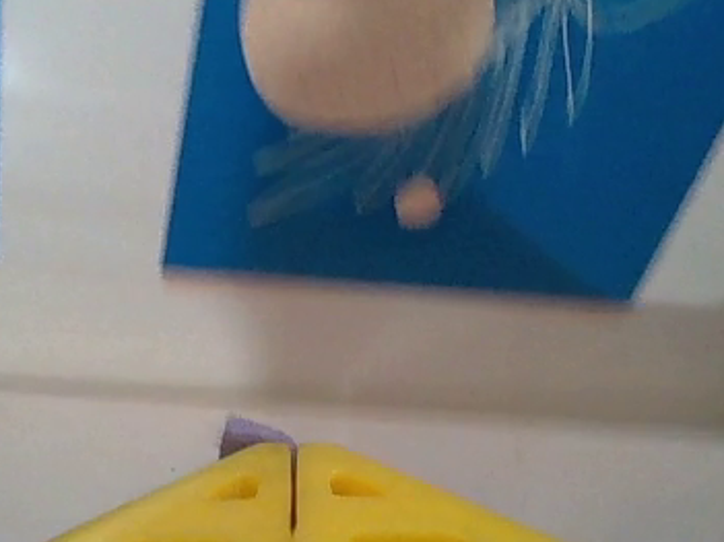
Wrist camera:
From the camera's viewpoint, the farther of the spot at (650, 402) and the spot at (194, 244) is the spot at (650, 402).
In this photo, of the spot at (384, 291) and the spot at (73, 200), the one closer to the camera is the spot at (73, 200).
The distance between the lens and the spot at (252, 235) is 62.1 centimetres.
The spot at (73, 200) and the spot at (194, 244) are 9.7 centimetres apart.
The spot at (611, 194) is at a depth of 66.8 centimetres.
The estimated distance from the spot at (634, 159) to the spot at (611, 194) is 3.4 centimetres.
